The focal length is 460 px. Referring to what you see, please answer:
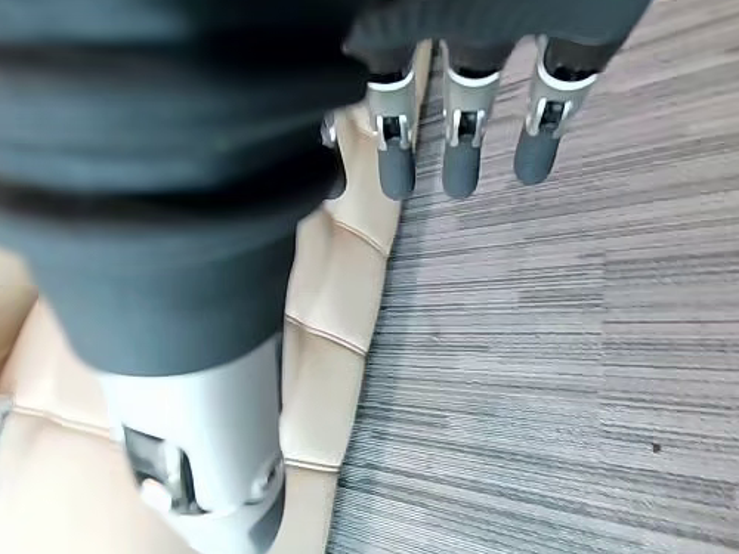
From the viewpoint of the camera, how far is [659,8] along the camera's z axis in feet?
2.680

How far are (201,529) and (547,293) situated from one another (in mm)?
715

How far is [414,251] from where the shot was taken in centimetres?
92.0

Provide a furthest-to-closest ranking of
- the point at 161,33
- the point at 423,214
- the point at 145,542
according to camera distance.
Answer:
the point at 423,214, the point at 145,542, the point at 161,33

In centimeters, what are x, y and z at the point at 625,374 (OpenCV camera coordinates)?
(34.3, 13.1, 62.4)

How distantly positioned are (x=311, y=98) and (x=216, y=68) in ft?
0.044

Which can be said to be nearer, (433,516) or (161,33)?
(161,33)

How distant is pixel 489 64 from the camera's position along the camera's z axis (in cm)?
12.0

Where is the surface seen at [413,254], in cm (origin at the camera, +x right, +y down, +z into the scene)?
(8.6, -4.3, 91.9)

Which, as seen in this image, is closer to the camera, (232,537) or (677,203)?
(232,537)

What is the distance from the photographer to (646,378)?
0.609 metres

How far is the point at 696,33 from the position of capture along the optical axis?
2.490ft

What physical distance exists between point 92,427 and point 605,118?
897 mm

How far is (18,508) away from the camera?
605 millimetres

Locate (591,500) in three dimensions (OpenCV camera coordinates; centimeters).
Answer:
(28.1, 28.3, 58.9)

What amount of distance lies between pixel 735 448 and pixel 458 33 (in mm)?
650

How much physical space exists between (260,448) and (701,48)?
94.6 centimetres

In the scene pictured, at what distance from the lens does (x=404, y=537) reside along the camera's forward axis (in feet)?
2.317

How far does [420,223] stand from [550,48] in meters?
0.845

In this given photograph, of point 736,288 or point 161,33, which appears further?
point 736,288

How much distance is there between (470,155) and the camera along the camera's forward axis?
165mm

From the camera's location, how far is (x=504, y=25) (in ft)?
0.249

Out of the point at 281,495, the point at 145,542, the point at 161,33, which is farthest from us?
the point at 145,542
